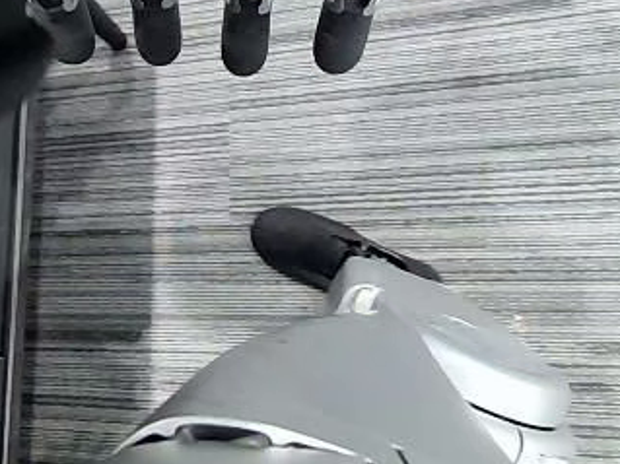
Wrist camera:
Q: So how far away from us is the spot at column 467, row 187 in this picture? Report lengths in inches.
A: approx. 23.7 in
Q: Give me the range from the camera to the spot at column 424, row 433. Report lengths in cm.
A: approx. 15.1 cm
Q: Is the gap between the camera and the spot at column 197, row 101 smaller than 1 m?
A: yes
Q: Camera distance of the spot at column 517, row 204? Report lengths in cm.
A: approx. 59.6 cm
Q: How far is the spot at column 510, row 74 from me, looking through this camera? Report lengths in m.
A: approx. 0.610 m
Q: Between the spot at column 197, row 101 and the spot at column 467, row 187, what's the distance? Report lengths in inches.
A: approx. 11.2 in
